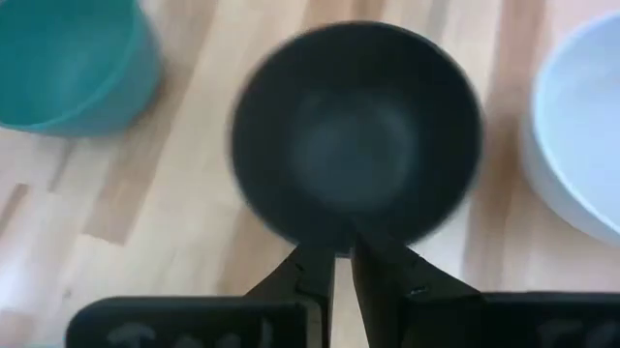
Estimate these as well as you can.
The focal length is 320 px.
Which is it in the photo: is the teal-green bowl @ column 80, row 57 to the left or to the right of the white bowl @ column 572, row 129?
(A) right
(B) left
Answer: B
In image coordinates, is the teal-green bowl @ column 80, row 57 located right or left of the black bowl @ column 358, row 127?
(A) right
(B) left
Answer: B
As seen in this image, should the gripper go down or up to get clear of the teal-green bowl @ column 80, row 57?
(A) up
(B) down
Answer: B
